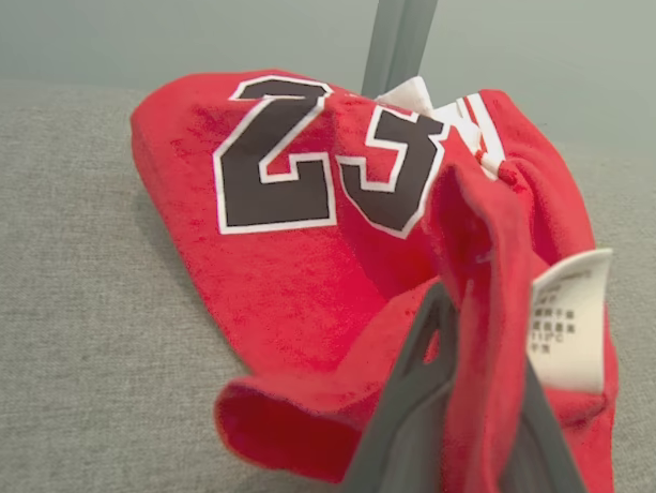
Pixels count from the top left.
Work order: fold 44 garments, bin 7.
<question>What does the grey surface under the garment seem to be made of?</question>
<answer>Woven fabric</answer>
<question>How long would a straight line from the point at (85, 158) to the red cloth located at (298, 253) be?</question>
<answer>About 13 centimetres apart.</answer>
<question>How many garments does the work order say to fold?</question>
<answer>The work order says to fold 44 garments.</answer>
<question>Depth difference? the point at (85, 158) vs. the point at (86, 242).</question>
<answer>5 centimetres.</answer>
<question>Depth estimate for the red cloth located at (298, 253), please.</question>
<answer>Around 21 centimetres.</answer>
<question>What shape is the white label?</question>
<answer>Roughly rectangular, slightly curled</answer>
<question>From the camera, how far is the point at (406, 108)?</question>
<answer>21 centimetres from the camera.</answer>
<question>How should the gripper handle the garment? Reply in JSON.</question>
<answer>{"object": "garment", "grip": "pinch a fold of fabric firmly", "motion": "lift slowly", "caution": "avoid pulling on the label"}</answer>
